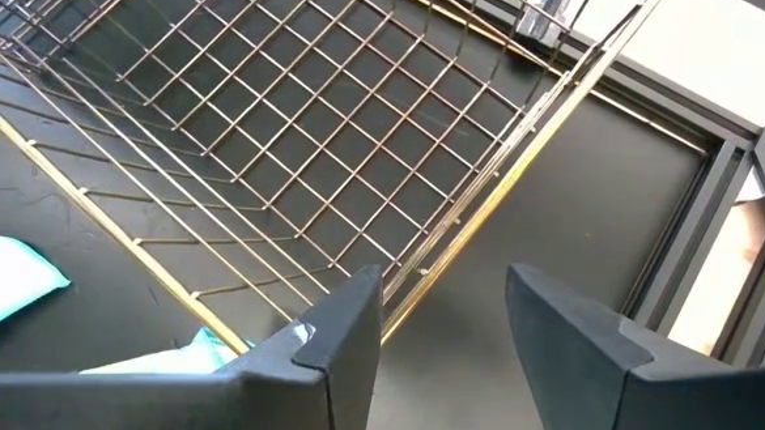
**Question:** What is the lateral distance, with direction, from the gripper tips to the blue towel located at (32,277) in mm?
**Answer:** left: 252

**Question:** Measured only along the gripper's pointing direction, how far away from the fingertips is the blue towel located at (32,277) in mm?
**Answer:** 137

